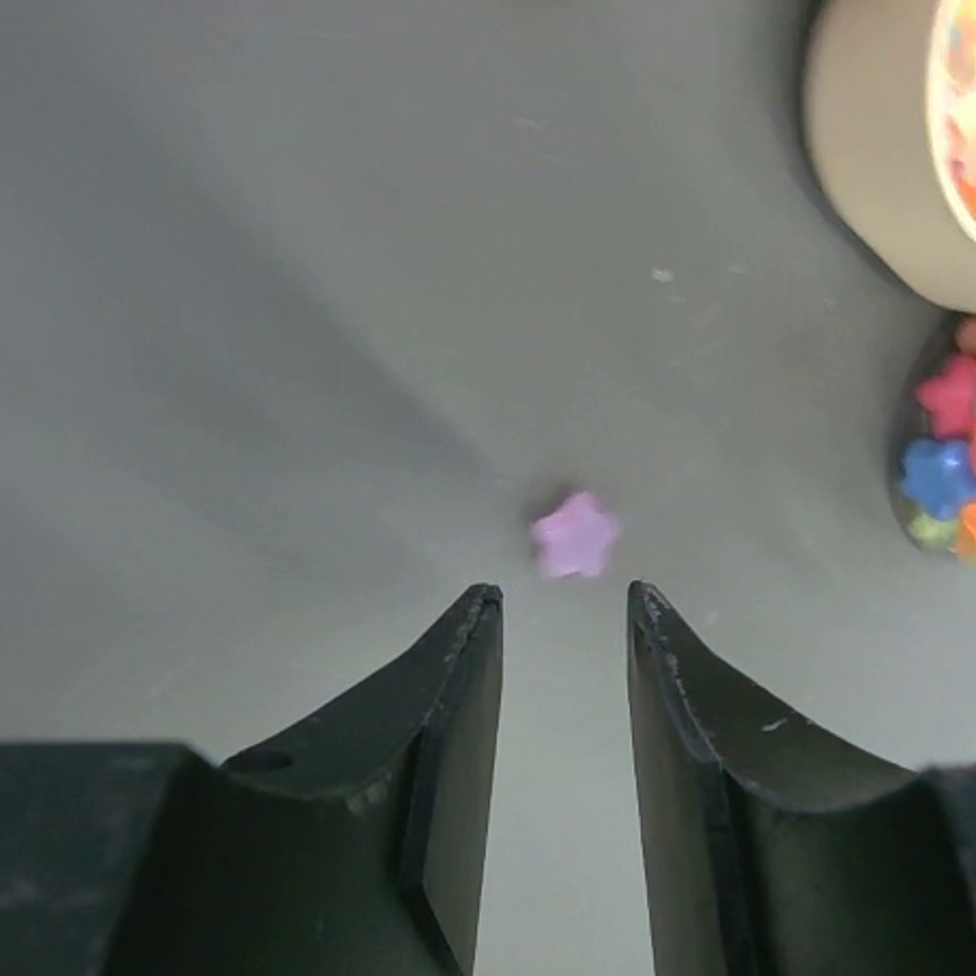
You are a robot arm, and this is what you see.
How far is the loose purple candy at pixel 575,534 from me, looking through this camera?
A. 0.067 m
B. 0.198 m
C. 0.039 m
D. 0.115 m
B

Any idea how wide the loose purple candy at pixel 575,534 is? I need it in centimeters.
2.1 cm

